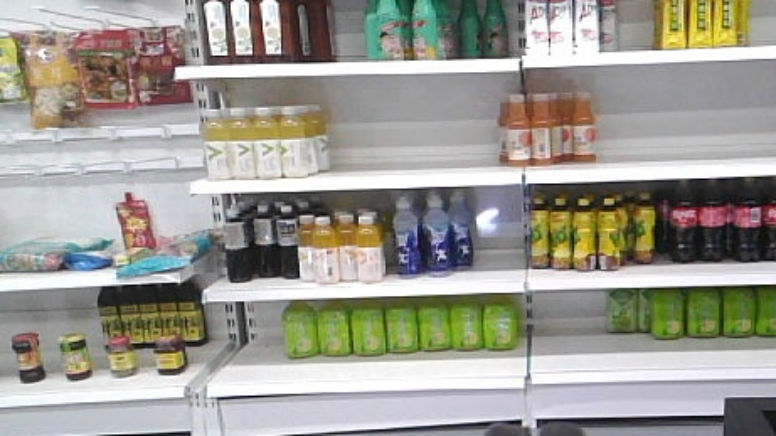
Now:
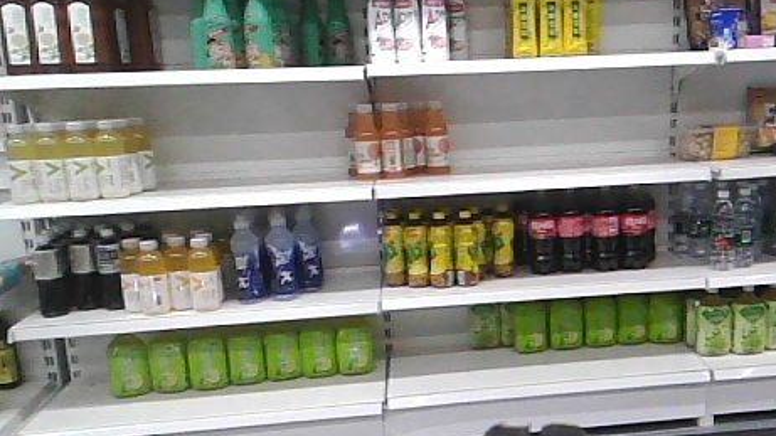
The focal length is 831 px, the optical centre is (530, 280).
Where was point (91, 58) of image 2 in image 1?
[279, 49]
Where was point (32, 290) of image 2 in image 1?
[220, 258]
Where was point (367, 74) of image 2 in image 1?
[522, 66]
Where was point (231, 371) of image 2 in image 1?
[388, 340]
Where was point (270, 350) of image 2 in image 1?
[423, 323]
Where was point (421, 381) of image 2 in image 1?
[561, 360]
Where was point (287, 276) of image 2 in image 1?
[441, 255]
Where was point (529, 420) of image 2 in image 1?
[663, 403]
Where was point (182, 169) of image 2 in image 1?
[353, 152]
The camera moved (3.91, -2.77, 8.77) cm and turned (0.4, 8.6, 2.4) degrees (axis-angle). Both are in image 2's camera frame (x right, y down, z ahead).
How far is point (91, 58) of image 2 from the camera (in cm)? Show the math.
Same point in image 1: (279, 49)
Lens distortion: small
Corrected for the turn = (279, 49) rotated by (-0.4, -8.6, -2.4) degrees = (126, 55)
Parallax in x = 126 − 91 = 35 px
Pixels from centre = 126 − 530 = -404 px
Depth = (focal length × move right − pixels from centre × move ahead) / parallax = (831 × 3.91 − (-404) × 8.77) / 35 = (3249.21 − (-3543.08)) / 35 = 6792.29 / 35 = 194.1 cm
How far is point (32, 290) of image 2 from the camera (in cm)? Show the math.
Same point in image 1: (220, 258)
Lens distortion: too large to triangulate
Depth ≈ 227.1 cm
